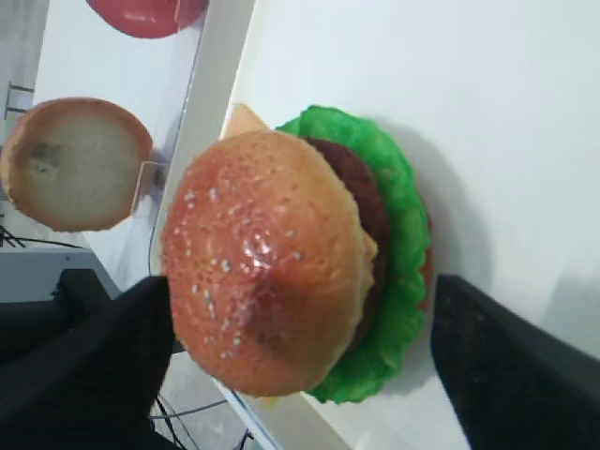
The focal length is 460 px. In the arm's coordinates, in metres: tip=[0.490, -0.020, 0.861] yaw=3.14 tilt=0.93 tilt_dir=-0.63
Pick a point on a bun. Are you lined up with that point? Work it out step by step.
Bun: pixel (267, 255)
Going straight down, the gripper lands at: (337, 301)
Error right in the image ~ -0.014 m
Error up in the image ~ 0.013 m
Image right, in the arm's axes = (cos(yaw), sin(yaw)) = (cos(3.14), sin(3.14)) = (-1.000, 0.002)
Image up, in the arm's axes = (-sin(yaw), cos(yaw)) = (-0.002, -1.000)
Move = error right * image right + error up * image up = -0.014 * (-1.000, 0.002) + 0.013 * (-0.002, -1.000) = (0.014, -0.013) m
Goal = tip + move = (0.490, -0.020) + (0.014, -0.013) = (0.504, -0.033) m
Length of the move = sqrt(0.014**2 + (-0.013)**2) = 0.019 m
Lined up (within 0.02 m)? 0.019 < 0.02, so yes
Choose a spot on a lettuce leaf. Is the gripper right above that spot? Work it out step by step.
Lettuce leaf: pixel (359, 375)
Going straight down, the gripper lands at: (337, 301)
Error right in the image ~ -0.025 m (as if seen from straight overhead; perspective puts the point's pixel right of the landing spot)
Error up in the image ~ -0.031 m
Image right, in the arm's axes = (cos(yaw), sin(yaw)) = (cos(3.14), sin(3.14)) = (-1.000, 0.002)
Image up, in the arm's axes = (-sin(yaw), cos(yaw)) = (-0.002, -1.000)
Move = error right * image right + error up * image up = -0.025 * (-1.000, 0.002) + (-0.031) * (-0.002, -1.000) = (0.025, 0.031) m
Goal = tip + move = (0.490, -0.020) + (0.025, 0.031) = (0.515, 0.011) m
Length of the move = sqrt(0.025**2 + 0.031**2) = 0.040 m
Lined up (within 0.02 m)? 0.040 >= 0.02, so no
